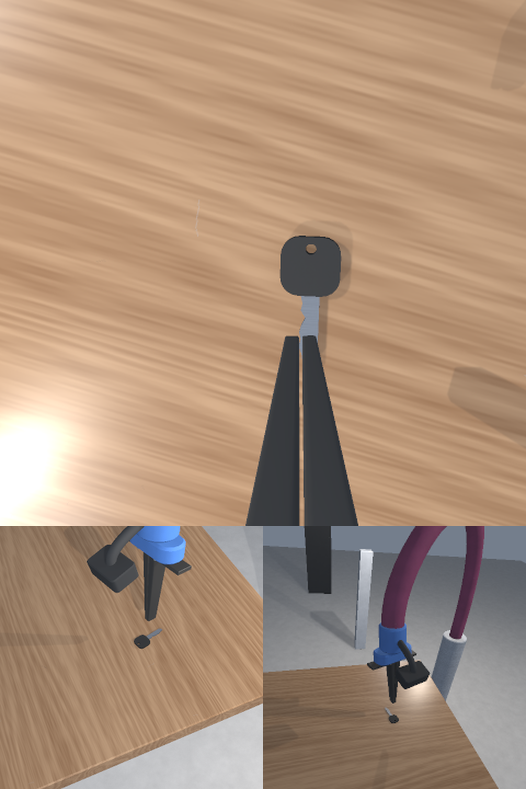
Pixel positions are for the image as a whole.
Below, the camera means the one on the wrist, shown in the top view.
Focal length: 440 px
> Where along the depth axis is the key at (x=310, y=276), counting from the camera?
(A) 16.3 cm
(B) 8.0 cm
A
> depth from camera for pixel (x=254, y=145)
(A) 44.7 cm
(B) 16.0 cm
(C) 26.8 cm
B
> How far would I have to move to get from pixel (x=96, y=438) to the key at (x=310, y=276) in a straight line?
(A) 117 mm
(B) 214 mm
A
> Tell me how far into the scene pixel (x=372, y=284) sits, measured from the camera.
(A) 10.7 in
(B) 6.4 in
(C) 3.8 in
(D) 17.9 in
B
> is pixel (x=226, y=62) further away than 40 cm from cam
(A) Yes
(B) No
B
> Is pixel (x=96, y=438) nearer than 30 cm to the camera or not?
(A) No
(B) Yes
B
